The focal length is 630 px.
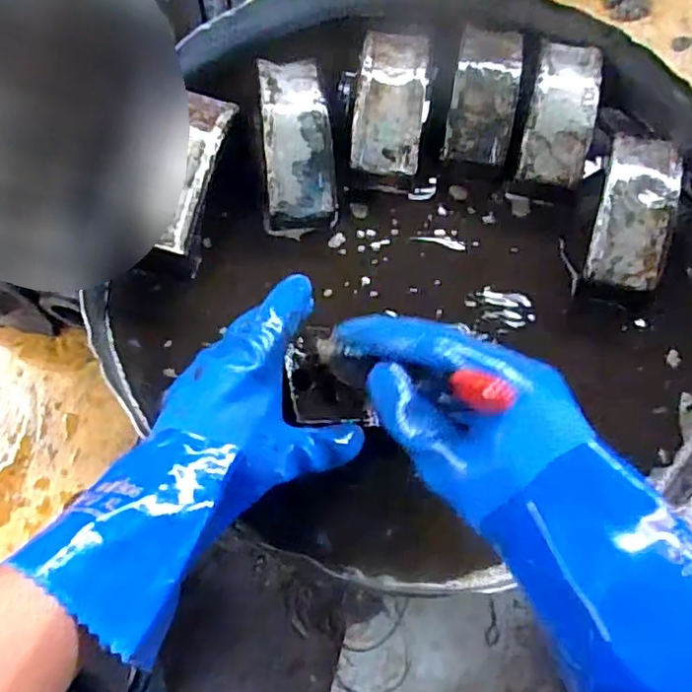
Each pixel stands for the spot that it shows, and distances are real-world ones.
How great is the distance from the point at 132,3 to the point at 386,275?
1.372 feet

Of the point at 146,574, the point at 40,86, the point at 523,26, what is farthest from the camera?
the point at 40,86

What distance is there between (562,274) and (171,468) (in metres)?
0.394

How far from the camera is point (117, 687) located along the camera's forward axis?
601 mm

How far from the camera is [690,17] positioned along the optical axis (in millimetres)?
1187

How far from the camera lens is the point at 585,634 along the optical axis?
0.929 feet

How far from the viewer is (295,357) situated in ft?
1.480

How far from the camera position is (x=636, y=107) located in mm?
610

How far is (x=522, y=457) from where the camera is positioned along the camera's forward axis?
0.301 metres

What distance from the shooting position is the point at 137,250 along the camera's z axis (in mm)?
533

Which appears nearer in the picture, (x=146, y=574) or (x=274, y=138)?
(x=146, y=574)

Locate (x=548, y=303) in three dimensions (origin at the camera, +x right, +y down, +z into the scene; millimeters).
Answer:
(183, -39, 571)

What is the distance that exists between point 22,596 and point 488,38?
59.6 centimetres

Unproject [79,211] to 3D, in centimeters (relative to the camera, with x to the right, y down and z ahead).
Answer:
(-22.4, -11.3, 53.0)

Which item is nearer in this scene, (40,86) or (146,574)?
(146,574)

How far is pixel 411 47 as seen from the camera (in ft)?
1.991

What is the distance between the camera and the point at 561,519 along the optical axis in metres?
0.293

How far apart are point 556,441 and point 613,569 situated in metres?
0.061

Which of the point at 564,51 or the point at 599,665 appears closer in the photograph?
the point at 599,665

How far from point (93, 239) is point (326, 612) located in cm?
51.2

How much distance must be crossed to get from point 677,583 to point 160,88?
543mm

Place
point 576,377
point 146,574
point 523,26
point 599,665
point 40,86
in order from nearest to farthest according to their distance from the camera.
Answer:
point 599,665 → point 146,574 → point 576,377 → point 523,26 → point 40,86

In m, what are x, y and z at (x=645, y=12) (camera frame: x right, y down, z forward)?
(0.562, -0.627, 1.187)
